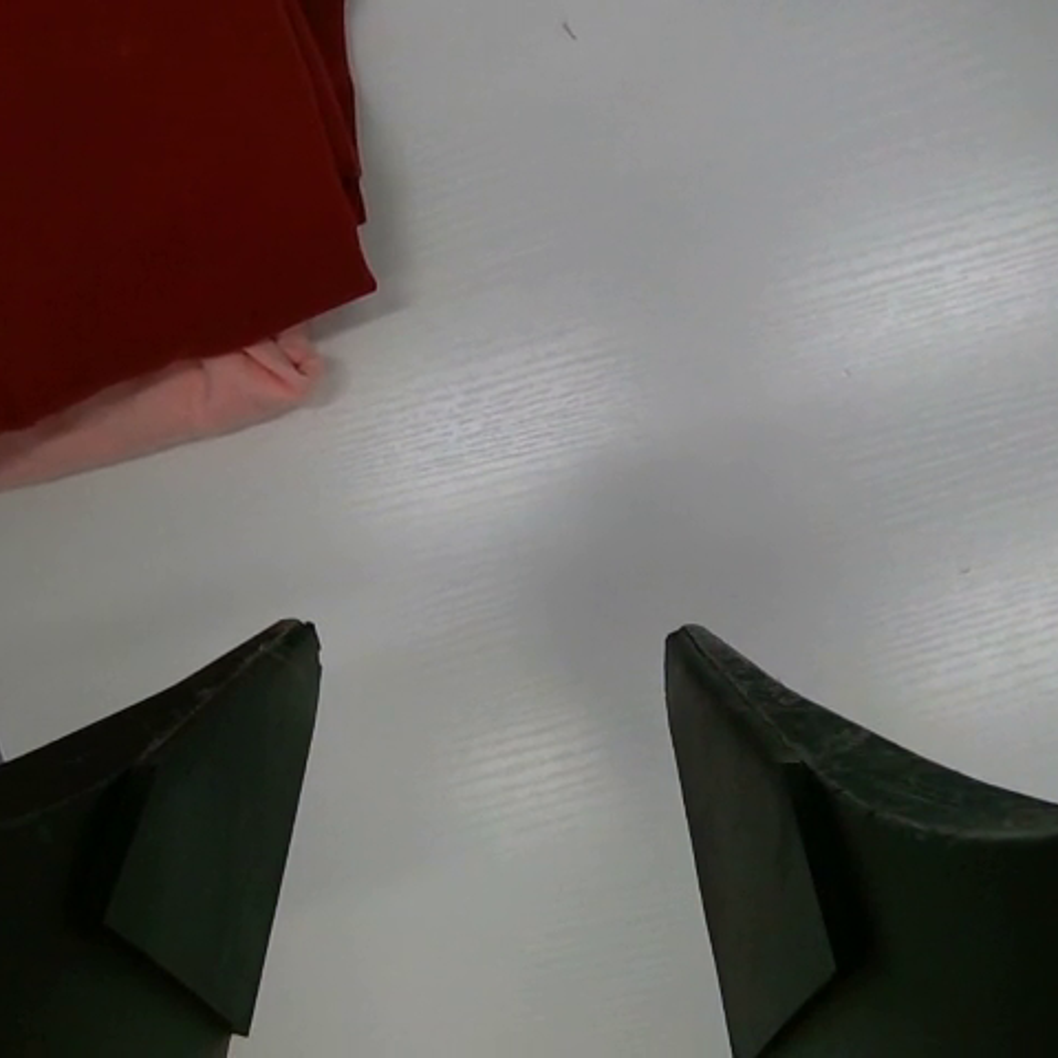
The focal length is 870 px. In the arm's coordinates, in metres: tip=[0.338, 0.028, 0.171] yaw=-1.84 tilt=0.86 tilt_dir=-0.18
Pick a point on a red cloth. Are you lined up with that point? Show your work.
Red cloth: at (100, 188)
Going straight down, the gripper lands at: (553, 571)
Error right in the picture ≈ -0.125 m
Error up in the picture ≈ 0.115 m
Picture right, in the arm's axes = (cos(yaw), sin(yaw)) = (cos(-1.84), sin(-1.84)) = (-0.266, -0.964)
Picture up, in the arm's axes = (-sin(yaw), cos(yaw)) = (0.964, -0.266)
Move = error right × picture right + error up × picture up = -0.125 × (-0.266, -0.964) + 0.115 × (0.964, -0.266) = (0.144, 0.090) m
Goal = tip + move = (0.338, 0.028) + (0.144, 0.090) = (0.482, 0.118) m
Length of the move = √(0.144² + 0.090²) = 0.170 m
Lined up (within 0.02 m)? 0.170 ≥ 0.02, so no
